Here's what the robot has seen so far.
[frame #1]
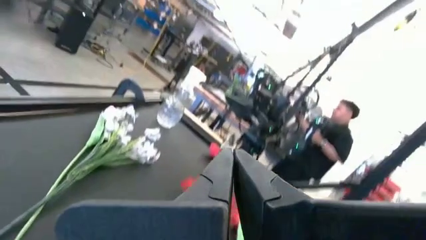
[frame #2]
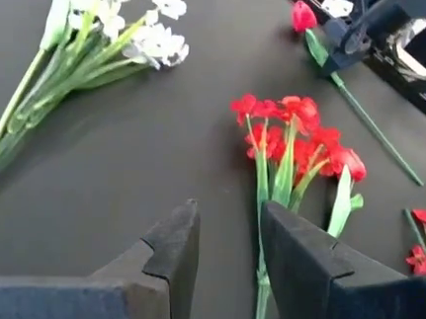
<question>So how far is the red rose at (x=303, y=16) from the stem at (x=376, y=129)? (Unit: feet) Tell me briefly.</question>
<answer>About 0.7 feet.</answer>
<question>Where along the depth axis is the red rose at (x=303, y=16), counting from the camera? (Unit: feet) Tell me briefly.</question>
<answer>Estimated at 1.7 feet.</answer>
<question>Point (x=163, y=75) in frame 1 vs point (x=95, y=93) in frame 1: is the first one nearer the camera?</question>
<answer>nope</answer>
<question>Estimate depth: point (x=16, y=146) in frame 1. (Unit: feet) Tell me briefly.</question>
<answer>Around 1.0 feet.</answer>
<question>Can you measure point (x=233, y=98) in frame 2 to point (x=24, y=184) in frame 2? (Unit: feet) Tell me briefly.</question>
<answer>Close to 0.8 feet.</answer>
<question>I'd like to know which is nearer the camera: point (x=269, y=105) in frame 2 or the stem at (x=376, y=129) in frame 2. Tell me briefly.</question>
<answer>Point (x=269, y=105) in frame 2 is closer.</answer>
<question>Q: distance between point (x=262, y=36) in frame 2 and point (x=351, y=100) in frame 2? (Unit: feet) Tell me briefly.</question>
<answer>Around 0.5 feet.</answer>
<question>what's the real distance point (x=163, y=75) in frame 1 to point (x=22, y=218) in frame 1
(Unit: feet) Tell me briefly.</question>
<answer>~16.0 feet</answer>
